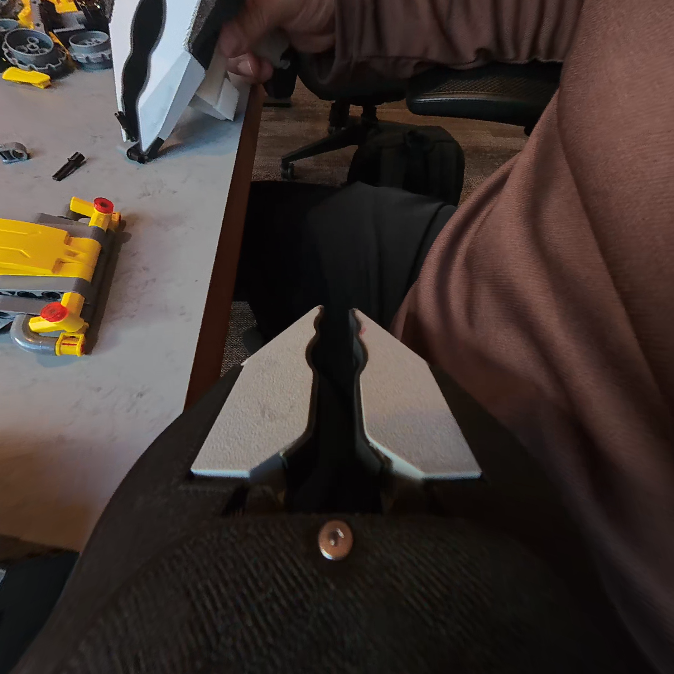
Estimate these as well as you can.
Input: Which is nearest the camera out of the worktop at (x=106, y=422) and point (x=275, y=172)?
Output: The worktop at (x=106, y=422), by the look of it.
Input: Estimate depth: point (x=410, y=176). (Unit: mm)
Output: That's 681 mm.
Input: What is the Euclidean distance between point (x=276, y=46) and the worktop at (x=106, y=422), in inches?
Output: approx 11.2 in
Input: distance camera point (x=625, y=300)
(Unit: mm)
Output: It's roughly 89 mm from the lens.
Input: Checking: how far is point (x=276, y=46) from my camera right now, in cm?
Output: Somewhere near 22.4 cm.
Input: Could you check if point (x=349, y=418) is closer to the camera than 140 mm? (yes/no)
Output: no
